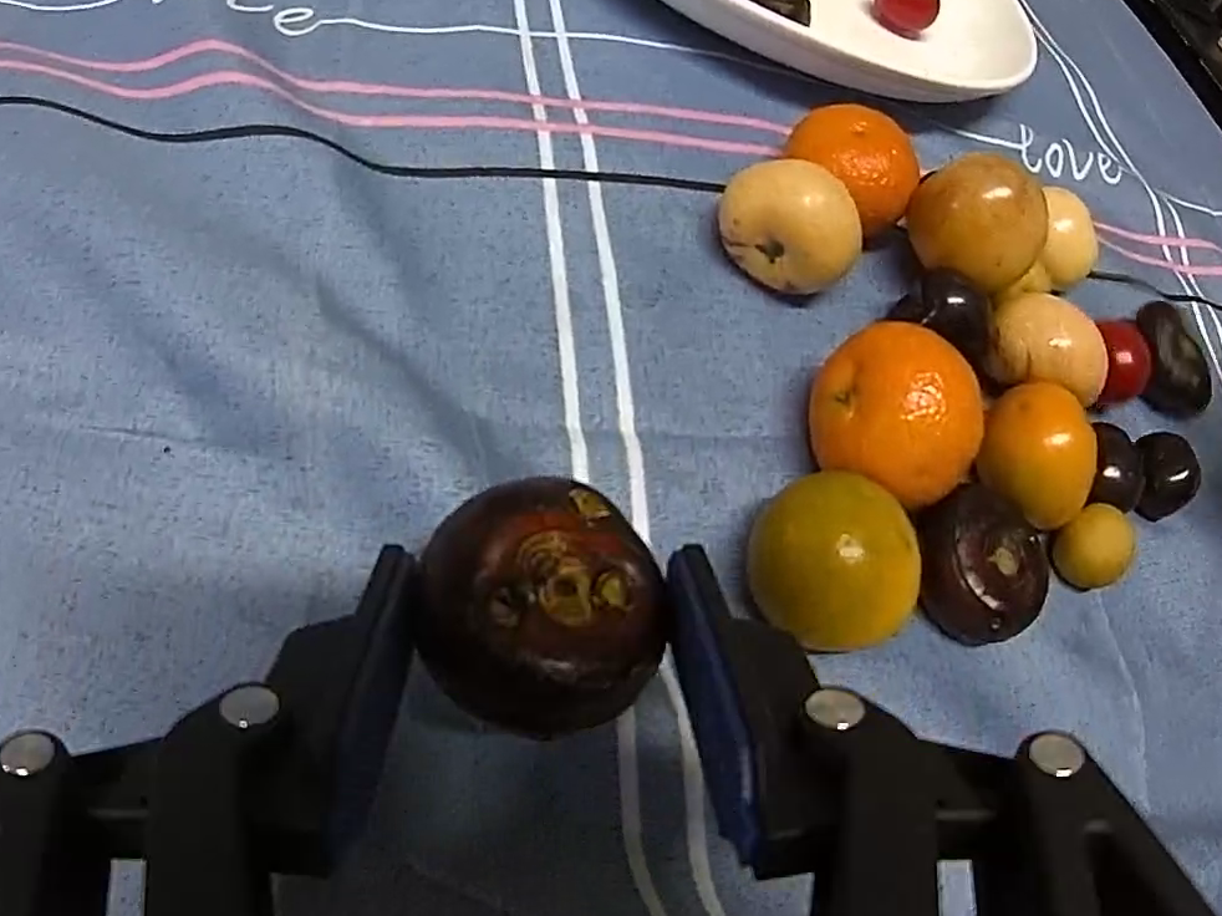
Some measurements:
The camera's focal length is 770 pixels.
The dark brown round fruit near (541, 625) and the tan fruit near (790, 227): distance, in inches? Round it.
Looks like 5 inches.
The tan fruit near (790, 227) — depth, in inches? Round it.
Somewhere near 8 inches.
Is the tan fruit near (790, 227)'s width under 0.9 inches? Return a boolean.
false
